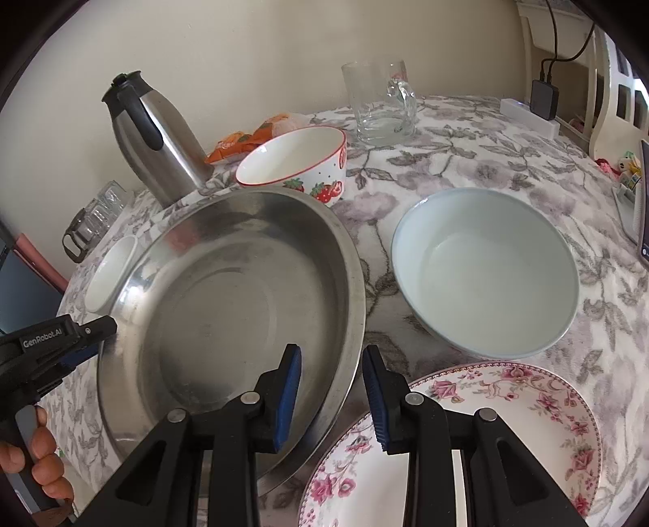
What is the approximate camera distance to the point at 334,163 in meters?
0.191

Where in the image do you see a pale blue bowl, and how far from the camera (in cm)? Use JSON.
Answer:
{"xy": [485, 270], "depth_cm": 13.7}

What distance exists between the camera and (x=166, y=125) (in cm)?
26.9

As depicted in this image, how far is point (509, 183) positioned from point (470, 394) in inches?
8.55

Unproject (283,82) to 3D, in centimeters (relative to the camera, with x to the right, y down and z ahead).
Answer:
(-9.4, -42.4, 38.5)

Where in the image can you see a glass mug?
(379, 103)

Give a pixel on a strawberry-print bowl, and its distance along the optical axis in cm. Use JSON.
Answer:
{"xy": [294, 164], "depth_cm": 26.2}

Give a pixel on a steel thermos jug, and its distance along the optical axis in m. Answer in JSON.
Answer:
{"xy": [152, 136], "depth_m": 0.231}

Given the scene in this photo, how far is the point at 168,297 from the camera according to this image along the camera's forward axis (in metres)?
0.197

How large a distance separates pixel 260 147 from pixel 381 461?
300 millimetres

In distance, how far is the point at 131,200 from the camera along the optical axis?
0.498 meters

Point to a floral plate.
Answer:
[527,432]

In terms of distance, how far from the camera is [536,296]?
0.111 metres

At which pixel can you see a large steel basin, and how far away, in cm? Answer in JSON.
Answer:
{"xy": [227, 300], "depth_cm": 17.5}

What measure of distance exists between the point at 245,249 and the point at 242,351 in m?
0.086

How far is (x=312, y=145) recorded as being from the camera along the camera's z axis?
0.797 feet

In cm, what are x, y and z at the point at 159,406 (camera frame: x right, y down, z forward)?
(-12.9, 9.2, 14.1)

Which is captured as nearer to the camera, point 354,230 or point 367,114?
point 354,230

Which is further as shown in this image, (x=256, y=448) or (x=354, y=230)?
(x=354, y=230)

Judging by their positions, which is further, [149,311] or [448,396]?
[149,311]

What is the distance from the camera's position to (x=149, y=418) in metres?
0.136

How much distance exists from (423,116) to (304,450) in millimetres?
438

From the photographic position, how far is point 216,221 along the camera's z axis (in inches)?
7.93
